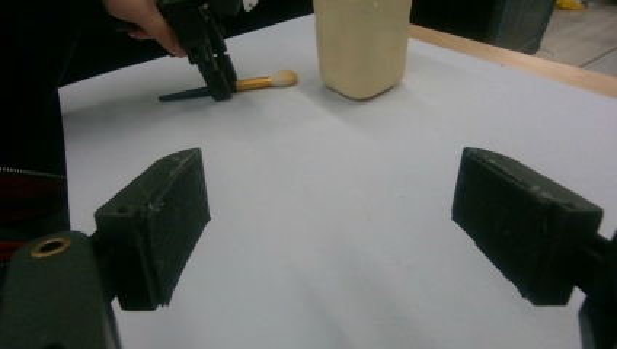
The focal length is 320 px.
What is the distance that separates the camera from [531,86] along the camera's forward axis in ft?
1.17

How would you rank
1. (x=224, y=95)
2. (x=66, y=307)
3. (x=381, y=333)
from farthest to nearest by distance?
1. (x=224, y=95)
2. (x=381, y=333)
3. (x=66, y=307)

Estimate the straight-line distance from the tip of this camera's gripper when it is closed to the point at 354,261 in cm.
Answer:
11.2

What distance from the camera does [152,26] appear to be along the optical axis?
0.34 meters

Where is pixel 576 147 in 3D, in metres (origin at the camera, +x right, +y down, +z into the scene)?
(0.232, -0.023, 0.271)

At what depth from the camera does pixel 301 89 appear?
0.41m

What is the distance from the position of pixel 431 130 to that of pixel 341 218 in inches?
5.66

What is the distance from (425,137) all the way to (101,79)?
499 millimetres

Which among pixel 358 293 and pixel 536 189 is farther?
pixel 358 293

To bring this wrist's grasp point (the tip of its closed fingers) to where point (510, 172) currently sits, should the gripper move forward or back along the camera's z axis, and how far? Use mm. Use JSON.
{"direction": "back", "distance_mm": 31}

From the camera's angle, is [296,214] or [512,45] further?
[512,45]

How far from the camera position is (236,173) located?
11.54 inches

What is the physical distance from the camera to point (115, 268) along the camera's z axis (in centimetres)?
6.9

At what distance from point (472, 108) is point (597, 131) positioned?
0.10 meters

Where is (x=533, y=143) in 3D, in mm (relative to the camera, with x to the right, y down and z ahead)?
(202, -28, 281)

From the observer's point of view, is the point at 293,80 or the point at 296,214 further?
the point at 293,80

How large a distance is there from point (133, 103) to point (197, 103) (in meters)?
0.10

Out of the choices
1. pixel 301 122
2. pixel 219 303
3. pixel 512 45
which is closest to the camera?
pixel 219 303

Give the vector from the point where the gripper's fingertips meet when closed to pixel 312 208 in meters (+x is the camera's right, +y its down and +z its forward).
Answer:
(-0.006, 0.021, 0.137)

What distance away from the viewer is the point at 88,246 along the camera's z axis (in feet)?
0.21

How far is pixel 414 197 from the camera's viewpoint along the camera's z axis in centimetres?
24.8

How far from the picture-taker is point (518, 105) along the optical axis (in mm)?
329

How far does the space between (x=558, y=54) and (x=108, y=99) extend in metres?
2.43

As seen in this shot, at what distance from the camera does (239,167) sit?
0.980ft

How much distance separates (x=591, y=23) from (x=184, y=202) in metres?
3.13

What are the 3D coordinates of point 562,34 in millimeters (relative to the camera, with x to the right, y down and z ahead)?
(1737, -957, 2145)

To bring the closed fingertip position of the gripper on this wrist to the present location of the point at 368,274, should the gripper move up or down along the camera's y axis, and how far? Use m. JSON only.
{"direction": "down", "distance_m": 0.057}
